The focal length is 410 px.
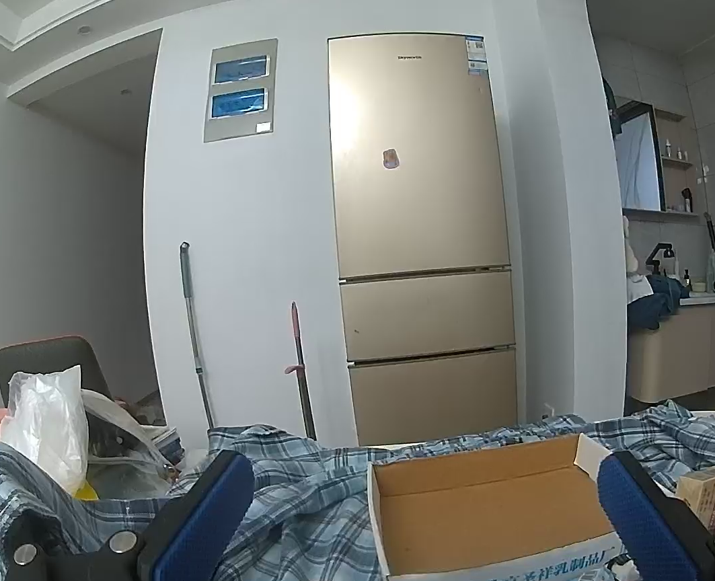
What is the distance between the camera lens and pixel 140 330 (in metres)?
3.48

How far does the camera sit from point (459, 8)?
1690mm

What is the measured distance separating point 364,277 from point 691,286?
69.02 inches

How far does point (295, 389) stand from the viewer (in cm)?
173.0

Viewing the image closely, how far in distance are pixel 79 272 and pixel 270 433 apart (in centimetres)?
304.5

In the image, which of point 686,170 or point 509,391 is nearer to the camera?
point 509,391

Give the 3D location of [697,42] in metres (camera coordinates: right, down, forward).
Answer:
(1.811, -1.525, 1.432)

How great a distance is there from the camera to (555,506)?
31.6 centimetres

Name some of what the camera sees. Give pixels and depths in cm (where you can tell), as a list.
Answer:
- plastic bag (48, 425)
- empty cardboard box (488, 506): 33.9 cm

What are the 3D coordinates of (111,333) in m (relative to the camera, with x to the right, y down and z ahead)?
(-2.099, 0.299, 3.035)

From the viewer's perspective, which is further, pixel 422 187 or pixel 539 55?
pixel 539 55

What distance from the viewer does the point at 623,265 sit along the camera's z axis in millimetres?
1266

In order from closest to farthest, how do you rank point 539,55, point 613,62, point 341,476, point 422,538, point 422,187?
point 422,538 < point 341,476 < point 422,187 < point 539,55 < point 613,62

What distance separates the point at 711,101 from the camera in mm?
1481

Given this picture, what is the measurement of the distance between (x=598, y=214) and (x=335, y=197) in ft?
2.97

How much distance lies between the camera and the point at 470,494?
0.37 m

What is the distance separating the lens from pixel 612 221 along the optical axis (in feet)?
4.14

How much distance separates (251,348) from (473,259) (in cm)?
101.8
